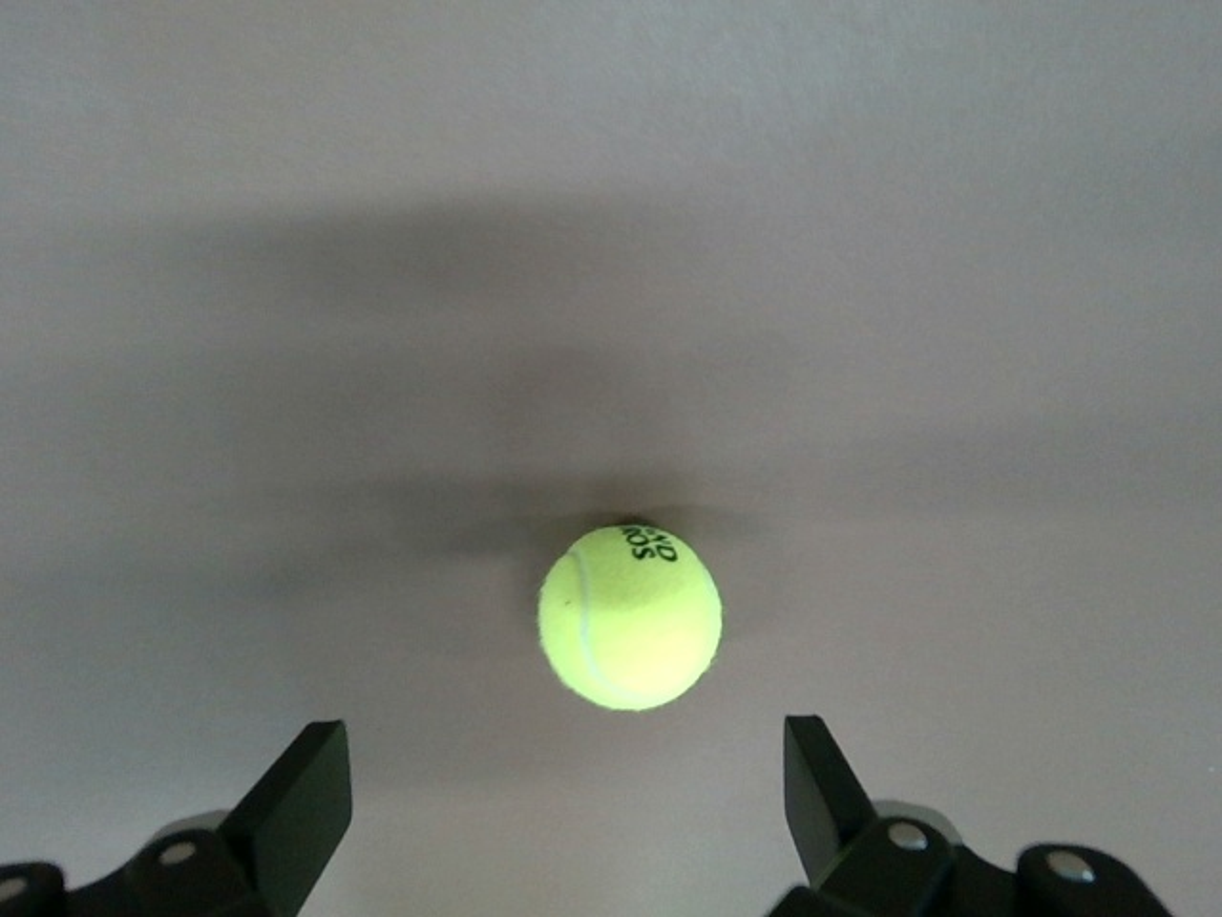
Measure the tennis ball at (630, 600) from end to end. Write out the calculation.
Actual size ≈ 6.7 cm
Endpoints: (630, 526), (630, 709)
Size in pixels = 709 − 526 = 183 px
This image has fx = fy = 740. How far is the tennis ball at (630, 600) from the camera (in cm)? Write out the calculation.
Distance from the camera = focal length × actual size ÷ size in pixels = 740 × 6.7 ÷ 183 = 27.1 cm
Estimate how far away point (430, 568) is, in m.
0.31
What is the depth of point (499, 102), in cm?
24.1
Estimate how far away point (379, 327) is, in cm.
26.9
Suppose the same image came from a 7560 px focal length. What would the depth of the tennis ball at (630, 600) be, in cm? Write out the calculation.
Distance from the camera = focal length × actual size ÷ size in pixels = 7560 × 6.7 ÷ 183 = 276.8 cm
